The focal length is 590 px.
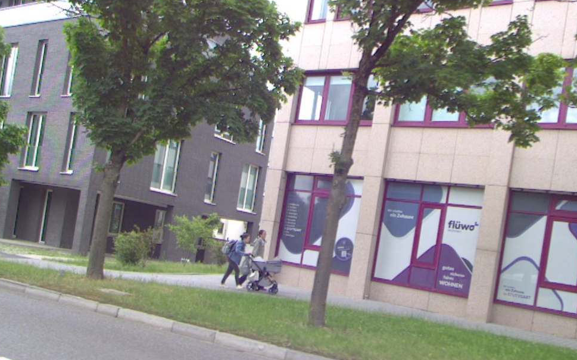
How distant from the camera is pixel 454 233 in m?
16.4

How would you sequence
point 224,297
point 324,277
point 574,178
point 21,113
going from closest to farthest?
point 324,277 → point 224,297 → point 574,178 → point 21,113

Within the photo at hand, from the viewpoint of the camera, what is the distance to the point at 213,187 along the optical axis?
32.4m

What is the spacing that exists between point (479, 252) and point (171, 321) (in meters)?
9.49

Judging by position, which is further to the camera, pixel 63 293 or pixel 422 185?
pixel 422 185

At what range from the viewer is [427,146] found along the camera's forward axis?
17.1 meters

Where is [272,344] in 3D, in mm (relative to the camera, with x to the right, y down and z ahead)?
(-224, 2186, 7925)

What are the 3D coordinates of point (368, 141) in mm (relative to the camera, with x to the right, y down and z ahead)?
(2490, -1107, 18306)

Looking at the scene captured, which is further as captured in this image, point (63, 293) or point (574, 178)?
point (574, 178)

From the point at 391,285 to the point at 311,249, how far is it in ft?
10.2

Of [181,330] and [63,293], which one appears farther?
[63,293]

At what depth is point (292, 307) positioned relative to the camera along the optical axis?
1178cm

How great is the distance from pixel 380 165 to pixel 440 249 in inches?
120

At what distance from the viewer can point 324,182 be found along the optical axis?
19.4 m

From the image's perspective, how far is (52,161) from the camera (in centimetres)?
2786

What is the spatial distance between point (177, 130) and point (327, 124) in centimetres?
645

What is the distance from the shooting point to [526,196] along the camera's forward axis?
15.5m

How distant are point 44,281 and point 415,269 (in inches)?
395

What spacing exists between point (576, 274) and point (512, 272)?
61.3 inches

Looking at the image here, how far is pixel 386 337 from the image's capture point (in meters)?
9.49

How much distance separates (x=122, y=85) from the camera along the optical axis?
13256 mm

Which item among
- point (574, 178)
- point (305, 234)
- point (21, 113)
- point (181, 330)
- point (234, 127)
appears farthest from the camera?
point (21, 113)

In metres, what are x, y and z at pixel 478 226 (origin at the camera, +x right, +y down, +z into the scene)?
(5.27, 1.24, 16.09)
